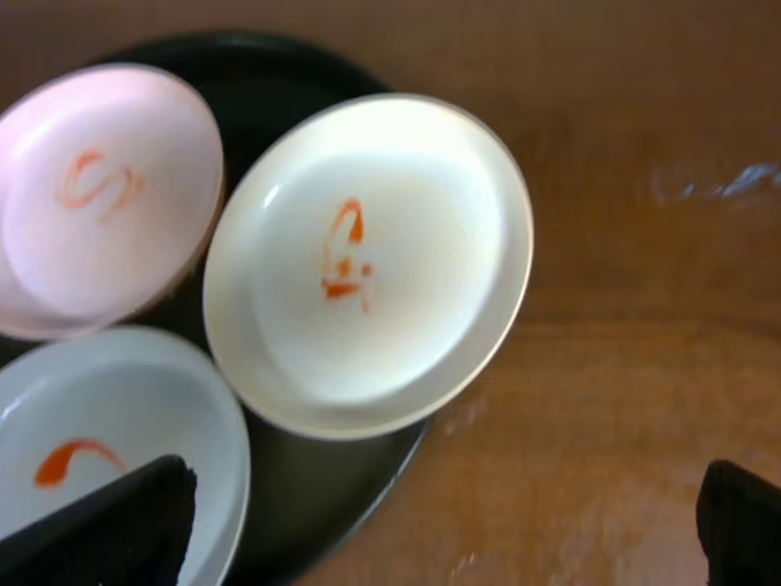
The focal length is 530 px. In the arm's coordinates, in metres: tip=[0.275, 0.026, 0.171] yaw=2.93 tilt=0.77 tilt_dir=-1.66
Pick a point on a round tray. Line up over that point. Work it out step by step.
Round tray: at (269, 80)
Going straight down, the gripper lands at: (486, 478)
Error right in the picture: about -0.146 m
Error up in the picture: about 0.261 m
Picture right, in the arm's axes = (cos(yaw), sin(yaw)) = (cos(2.93), sin(2.93)) = (-0.978, 0.210)
Picture up, in the arm's axes = (-sin(yaw), cos(yaw)) = (-0.210, -0.978)
Move = error right * picture right + error up * picture up = -0.146 * (-0.978, 0.210) + 0.261 * (-0.210, -0.978) = (0.088, -0.286) m
Target = tip + move = (0.275, 0.026) + (0.088, -0.286) = (0.363, -0.260) m
Distance to move = sqrt(0.088^2 + (-0.286)^2) = 0.299 m
Already lined up (within 0.02 m)? 0.299 >= 0.02, so no
